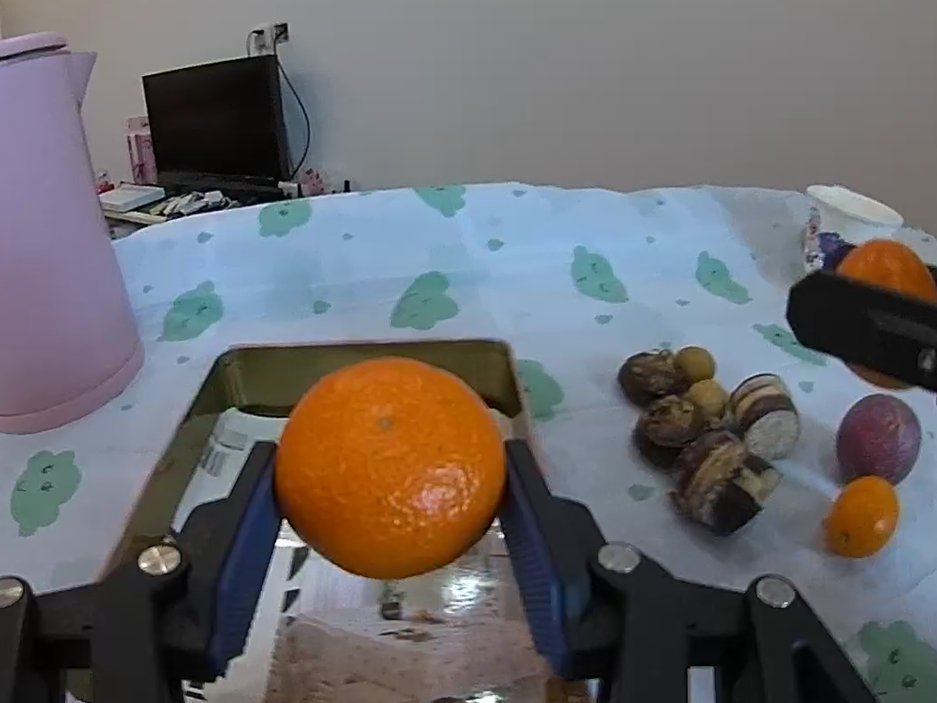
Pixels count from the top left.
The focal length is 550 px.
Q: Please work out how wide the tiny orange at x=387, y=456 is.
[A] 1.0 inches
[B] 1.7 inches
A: [B] 1.7 inches
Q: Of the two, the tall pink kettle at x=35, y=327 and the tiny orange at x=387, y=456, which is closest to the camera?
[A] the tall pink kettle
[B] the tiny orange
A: [B] the tiny orange
